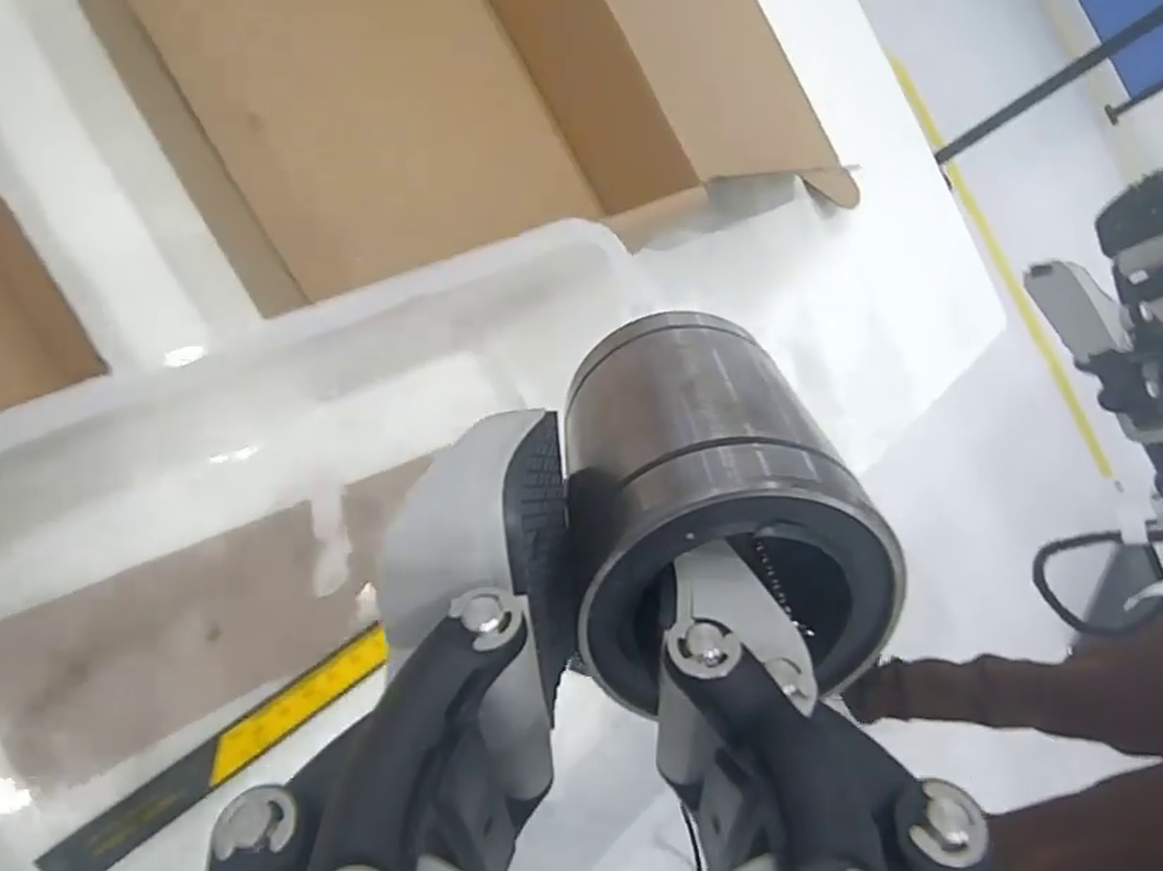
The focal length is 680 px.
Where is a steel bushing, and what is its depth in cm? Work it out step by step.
Pixel: (694, 458)
Opposite edges: (569, 528), (858, 483)
Apparent span = √((858 − 569)² + (528 − 483)²) = 292 px
Actual span ≈ 5.0 cm
Distance = focal length × actual span / apparent span = 680 × 5.0 / 292 = 11.6 cm
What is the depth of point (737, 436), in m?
0.114
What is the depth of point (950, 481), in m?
1.797
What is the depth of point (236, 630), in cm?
24.7
